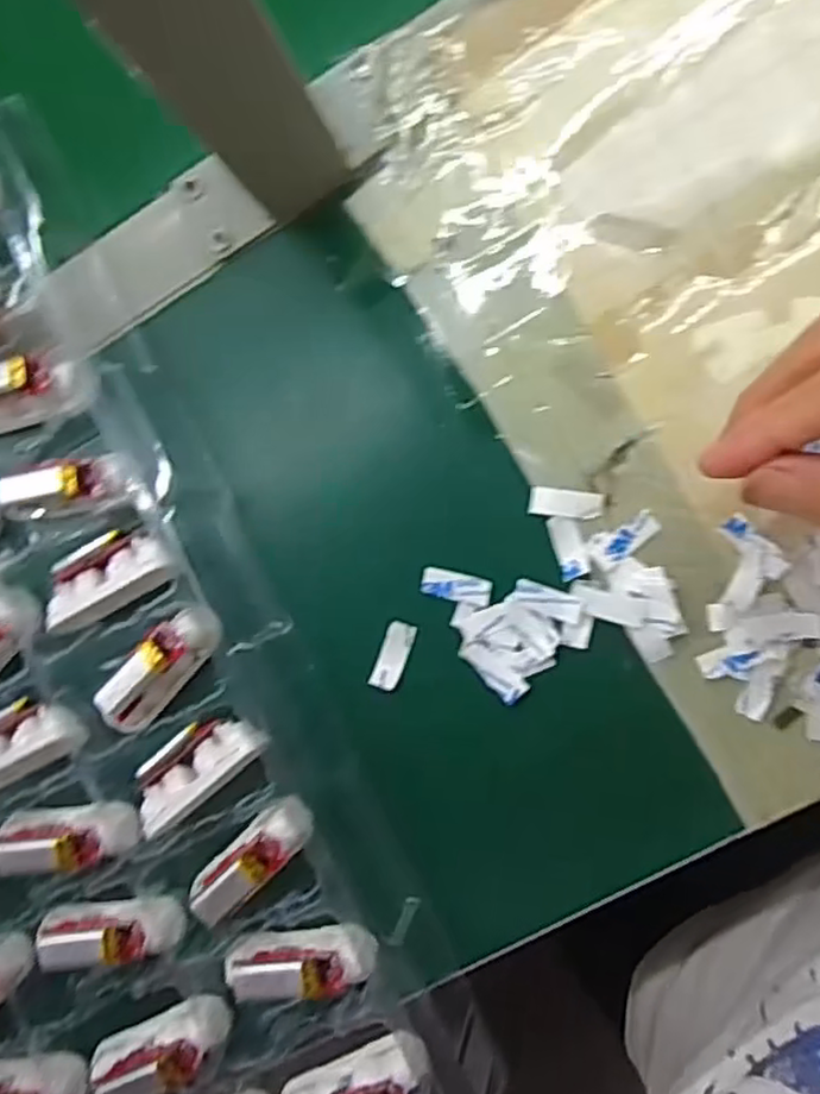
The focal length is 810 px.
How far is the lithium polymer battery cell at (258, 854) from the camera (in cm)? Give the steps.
Endpoints: (194, 916), (305, 807)
Real size ≈ 6.1 cm
Size in the image = √((305 - 194)² + (916 - 807)²) = 156 px
Depth = focal length × real size / size in the image = 810 × 6.1 / 156 = 31.7 cm
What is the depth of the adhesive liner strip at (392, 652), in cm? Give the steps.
Endpoints: (405, 623), (380, 691)
Real size ≈ 2.9 cm
Size in the image = √((405 - 380)² + (691 - 623)²) = 72 px
Depth = focal length × real size / size in the image = 810 × 2.9 / 72 = 32.6 cm
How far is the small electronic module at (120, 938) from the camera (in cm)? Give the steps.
Endpoints: (34, 942), (186, 926)
Real size ≈ 6.2 cm
Size in the image = √((186 - 34)² + (942 - 926)²) = 153 px
Depth = focal length × real size / size in the image = 810 × 6.2 / 153 = 32.8 cm
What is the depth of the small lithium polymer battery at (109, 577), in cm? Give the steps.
Endpoints: (45, 626), (169, 555)
Real size ≈ 5.9 cm
Size in the image = √((169 - 45)² + (626 - 555)²) = 143 px
Depth = focal length × real size / size in the image = 810 × 5.9 / 143 = 33.4 cm
